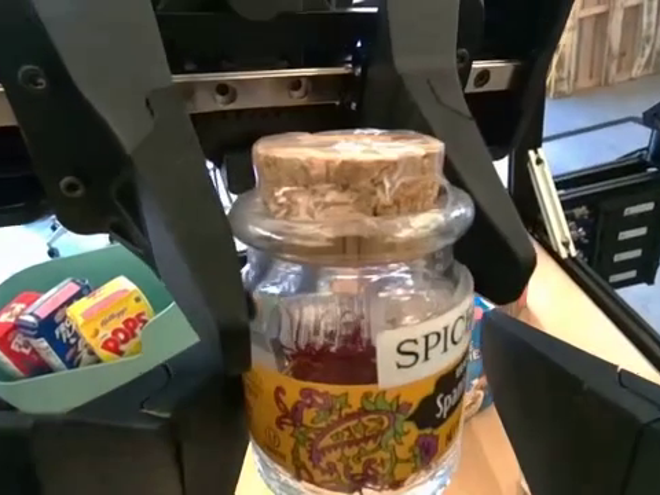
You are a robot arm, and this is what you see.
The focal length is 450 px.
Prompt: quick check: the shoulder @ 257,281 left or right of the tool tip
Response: left

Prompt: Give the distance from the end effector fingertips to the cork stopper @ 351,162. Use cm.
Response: 6

